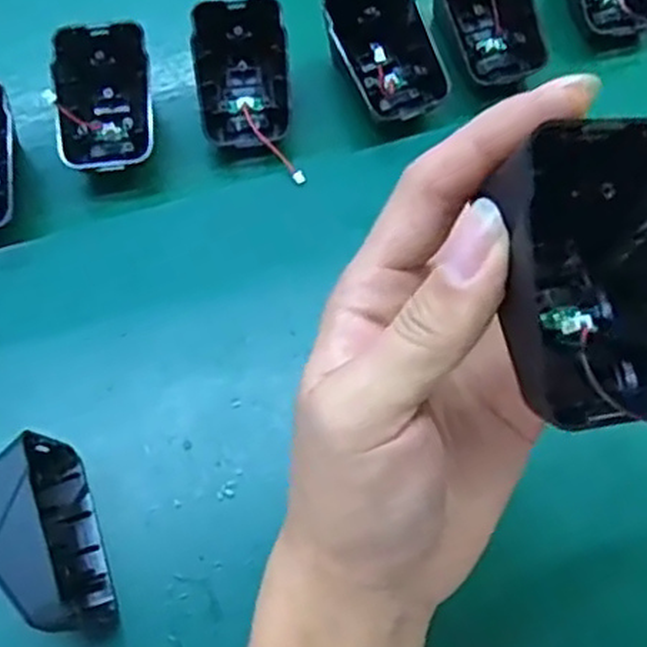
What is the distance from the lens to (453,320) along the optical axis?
19.0 cm

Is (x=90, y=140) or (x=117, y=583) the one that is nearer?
(x=117, y=583)

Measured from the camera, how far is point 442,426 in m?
0.24

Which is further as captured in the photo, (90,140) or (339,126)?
(339,126)

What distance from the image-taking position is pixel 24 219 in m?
0.39

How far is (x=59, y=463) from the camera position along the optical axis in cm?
30.4

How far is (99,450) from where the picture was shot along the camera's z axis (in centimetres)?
32.1

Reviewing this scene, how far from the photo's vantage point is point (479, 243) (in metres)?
0.19

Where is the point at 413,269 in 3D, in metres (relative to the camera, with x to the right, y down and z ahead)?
(0.024, -0.014, 0.215)

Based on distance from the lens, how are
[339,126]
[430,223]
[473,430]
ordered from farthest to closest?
[339,126]
[473,430]
[430,223]

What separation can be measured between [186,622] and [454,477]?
0.412 ft

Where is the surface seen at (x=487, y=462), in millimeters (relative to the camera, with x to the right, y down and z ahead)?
(49, 41, 238)

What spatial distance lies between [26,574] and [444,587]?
0.14 meters

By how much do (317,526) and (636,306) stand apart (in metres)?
0.10

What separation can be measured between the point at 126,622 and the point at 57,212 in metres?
0.20

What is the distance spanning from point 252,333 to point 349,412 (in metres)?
0.15

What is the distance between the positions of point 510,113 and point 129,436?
0.674 ft

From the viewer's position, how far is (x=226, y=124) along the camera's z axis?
0.40 meters

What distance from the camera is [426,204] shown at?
20.7 centimetres

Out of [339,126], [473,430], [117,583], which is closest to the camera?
[473,430]

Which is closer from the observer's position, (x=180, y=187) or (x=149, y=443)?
(x=149, y=443)

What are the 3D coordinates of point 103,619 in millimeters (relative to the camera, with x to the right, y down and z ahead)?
(-82, 111, 297)

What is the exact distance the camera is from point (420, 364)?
192mm
